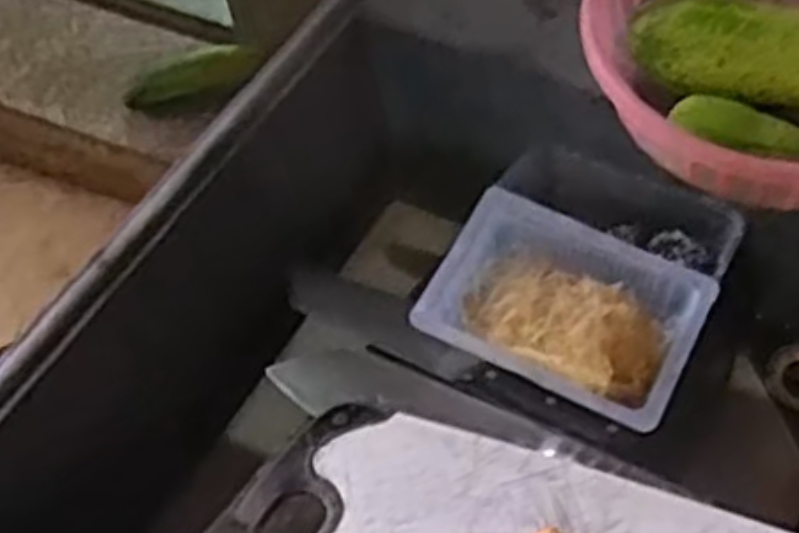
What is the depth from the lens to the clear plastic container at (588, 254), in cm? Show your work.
Edges: (450, 250), (687, 361)
Real size parallel to the image plane ≈ 16.5 cm
Size in the image = sqrt((687 - 450)^2 + (361 - 250)^2) = 262 px
Focal length ≈ 1090 px
Depth = focal length * real size / size in the image = 1090 * 16.5 / 262 = 68.6 cm
